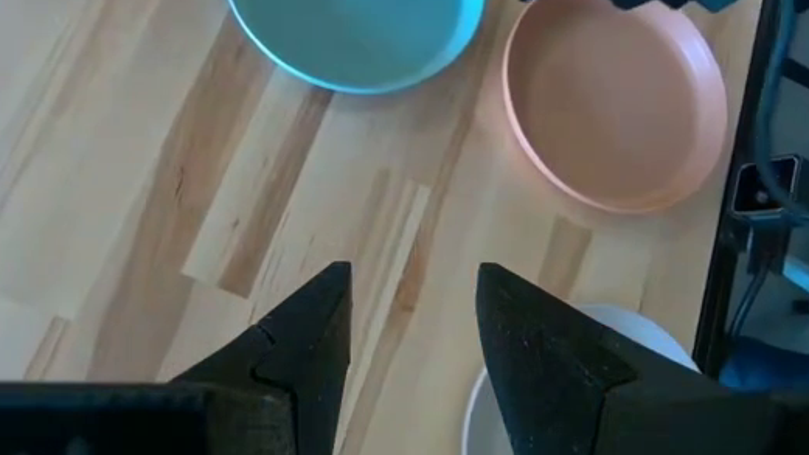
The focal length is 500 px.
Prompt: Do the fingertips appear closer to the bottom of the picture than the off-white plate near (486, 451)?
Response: no

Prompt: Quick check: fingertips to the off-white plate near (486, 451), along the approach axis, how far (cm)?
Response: 16

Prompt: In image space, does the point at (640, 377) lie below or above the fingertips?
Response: below

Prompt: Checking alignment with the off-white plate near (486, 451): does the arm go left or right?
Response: right

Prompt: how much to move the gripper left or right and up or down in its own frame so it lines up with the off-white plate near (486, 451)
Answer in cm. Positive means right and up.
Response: 6, -21

